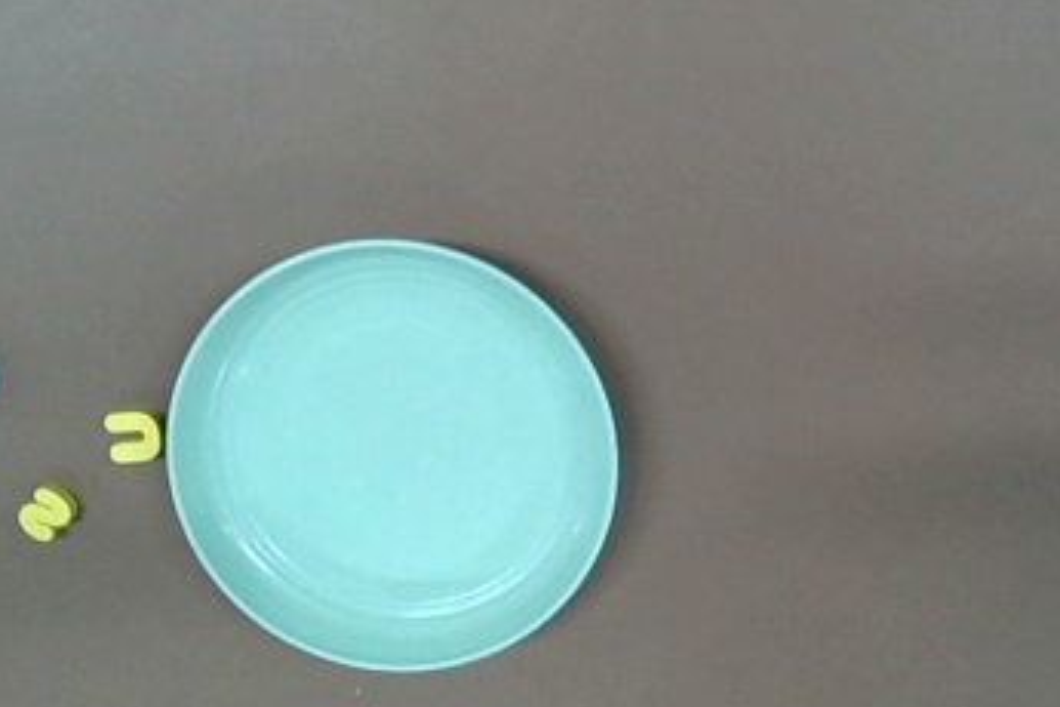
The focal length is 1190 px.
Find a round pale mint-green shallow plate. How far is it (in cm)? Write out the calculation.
Pixel: (391, 422)
Edge pixels: (167, 454), (616, 454)
Apparent size = 616 - 167 = 449 px
Actual size ≈ 19.7 cm
Depth = focal length · actual size / apparent size = 1190 · 19.7 / 449 = 52.2 cm
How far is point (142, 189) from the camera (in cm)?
52.0
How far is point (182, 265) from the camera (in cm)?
52.7
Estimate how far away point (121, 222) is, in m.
0.523
